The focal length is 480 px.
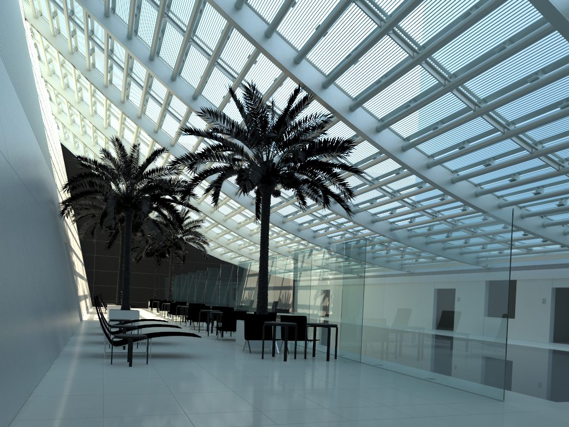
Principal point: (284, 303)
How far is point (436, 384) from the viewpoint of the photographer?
7.86 metres

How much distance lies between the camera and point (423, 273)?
8.41 metres

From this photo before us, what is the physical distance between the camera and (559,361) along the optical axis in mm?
12992

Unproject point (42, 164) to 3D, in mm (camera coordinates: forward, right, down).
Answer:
(14755, -7371, -4244)

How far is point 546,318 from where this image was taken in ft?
65.2

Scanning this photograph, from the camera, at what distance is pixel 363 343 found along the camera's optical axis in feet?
33.6

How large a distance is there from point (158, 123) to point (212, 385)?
18333 millimetres

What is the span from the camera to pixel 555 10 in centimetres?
764

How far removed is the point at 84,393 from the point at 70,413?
1024 millimetres

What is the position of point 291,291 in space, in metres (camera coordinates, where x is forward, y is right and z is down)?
(14.25, 0.20, -0.37)

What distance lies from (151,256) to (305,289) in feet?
90.2

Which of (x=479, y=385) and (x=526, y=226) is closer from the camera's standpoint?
(x=479, y=385)

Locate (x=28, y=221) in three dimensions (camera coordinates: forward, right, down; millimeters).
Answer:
(8597, -4551, -1457)

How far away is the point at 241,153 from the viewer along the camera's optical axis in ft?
41.4

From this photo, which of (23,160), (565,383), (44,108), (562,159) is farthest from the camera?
(44,108)

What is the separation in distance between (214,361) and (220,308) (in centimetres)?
957

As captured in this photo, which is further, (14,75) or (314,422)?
(14,75)

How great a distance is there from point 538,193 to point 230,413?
12417 mm

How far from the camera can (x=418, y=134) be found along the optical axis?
13510 mm

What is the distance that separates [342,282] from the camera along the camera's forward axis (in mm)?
11255

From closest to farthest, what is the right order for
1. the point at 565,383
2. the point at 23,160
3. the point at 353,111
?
the point at 565,383 < the point at 23,160 < the point at 353,111

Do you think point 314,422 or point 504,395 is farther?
point 504,395

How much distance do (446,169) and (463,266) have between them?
27.0 feet
